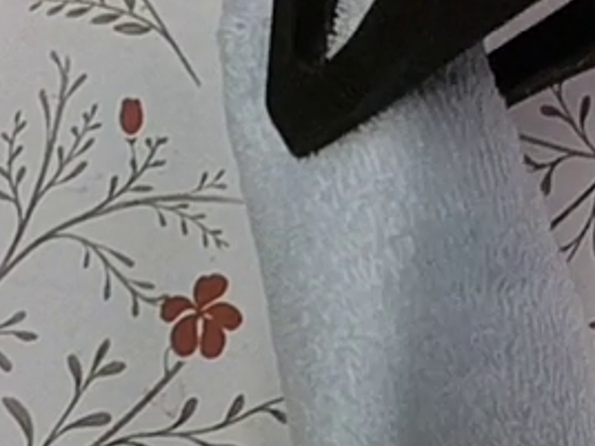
What depth does the camera see the blue towel at pixel (431, 396) at? Reply in plain English.
=> By my estimate, the blue towel at pixel (431, 396) is 11.6 centimeters from the camera.
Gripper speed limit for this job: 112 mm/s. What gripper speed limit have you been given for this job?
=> 112 mm/s
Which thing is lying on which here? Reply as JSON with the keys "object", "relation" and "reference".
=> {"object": "pale blue cloth", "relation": "on", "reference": "floral-patterned surface"}
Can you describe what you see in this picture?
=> A pale bluish cloth with a fuzzy texture lies across a light surface printed with red flowers and grey leafy stems, with black gripper parts showing at the top.
Depth of the spot at pixel (533, 380) from the viewer? Reply in plain English.
=> Relative to the camera, the spot at pixel (533, 380) sits at a depth of 11.6 centimeters.
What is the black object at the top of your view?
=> It looks like part of my own gripper.
